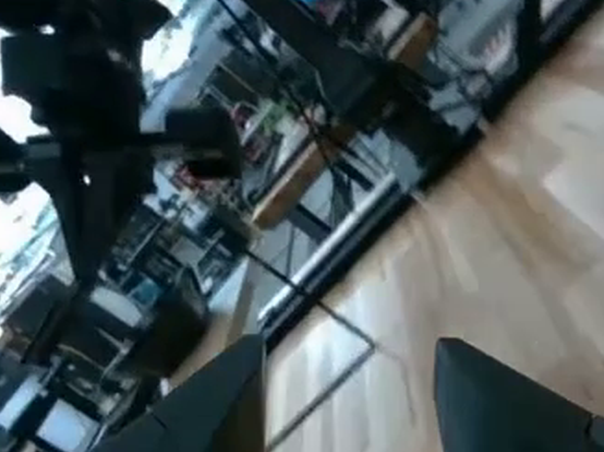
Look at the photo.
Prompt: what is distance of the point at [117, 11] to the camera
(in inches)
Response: It's roughly 17.1 inches from the lens.

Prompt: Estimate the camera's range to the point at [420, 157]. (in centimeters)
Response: About 76.5 centimeters from the camera.

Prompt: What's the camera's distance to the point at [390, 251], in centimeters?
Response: The point at [390, 251] sits about 71.6 centimeters away.

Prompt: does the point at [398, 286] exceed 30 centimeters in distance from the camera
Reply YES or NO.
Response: YES

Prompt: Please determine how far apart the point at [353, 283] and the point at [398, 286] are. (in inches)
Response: Just about 5.3 inches.

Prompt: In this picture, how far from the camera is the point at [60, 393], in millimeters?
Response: 4456 millimeters, roughly.

